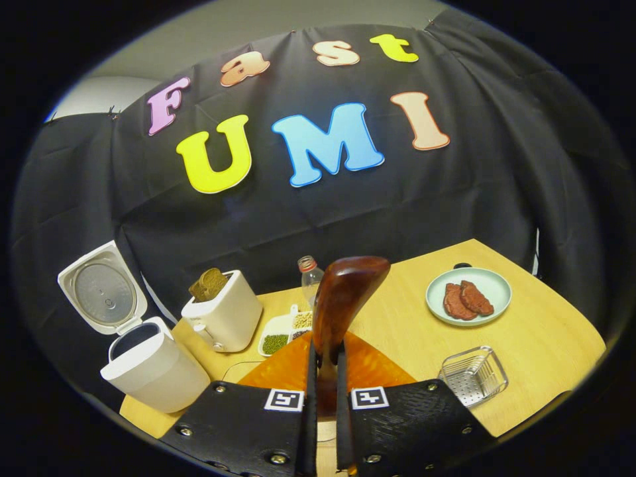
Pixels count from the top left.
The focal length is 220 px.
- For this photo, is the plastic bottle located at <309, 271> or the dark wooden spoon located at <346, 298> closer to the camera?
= dark wooden spoon
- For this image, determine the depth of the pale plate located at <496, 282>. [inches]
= 13.9
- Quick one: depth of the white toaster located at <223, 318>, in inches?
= 17.0
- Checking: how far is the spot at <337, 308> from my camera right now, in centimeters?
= 8.9
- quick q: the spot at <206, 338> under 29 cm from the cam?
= no
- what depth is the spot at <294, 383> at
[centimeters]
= 7.5
